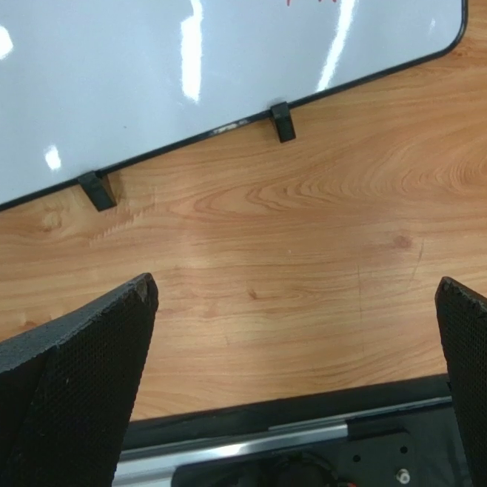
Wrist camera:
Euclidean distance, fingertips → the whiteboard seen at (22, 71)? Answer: 24.9 cm
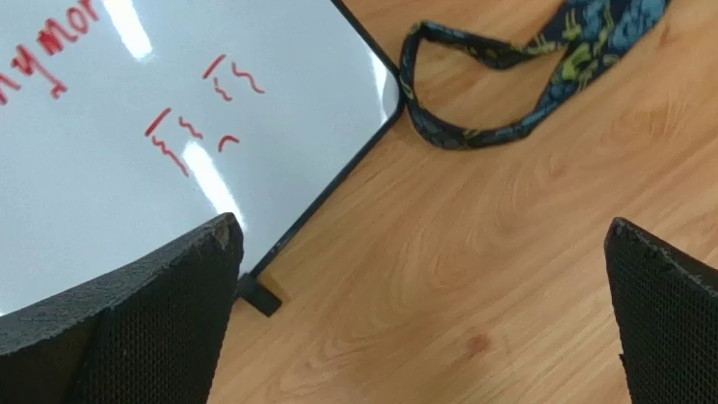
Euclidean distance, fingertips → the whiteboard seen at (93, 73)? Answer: 25.4 cm
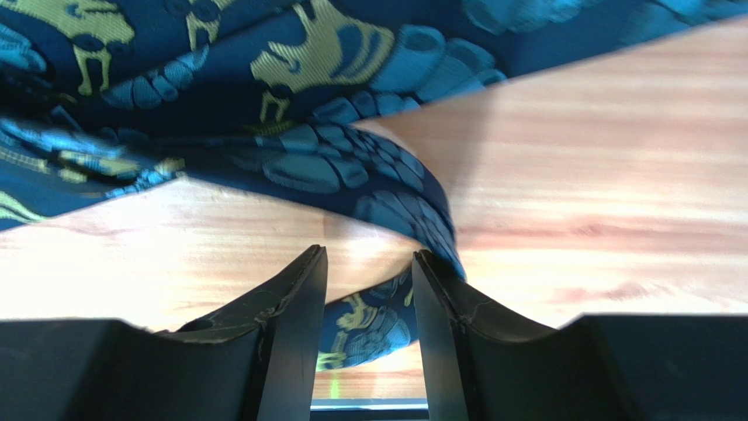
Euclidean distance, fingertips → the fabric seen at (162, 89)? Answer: 8.9 cm
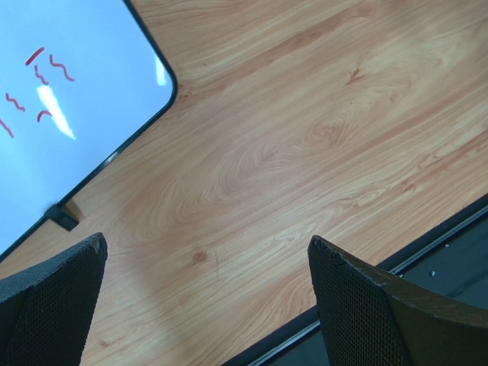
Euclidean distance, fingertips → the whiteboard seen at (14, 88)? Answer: 20.6 cm
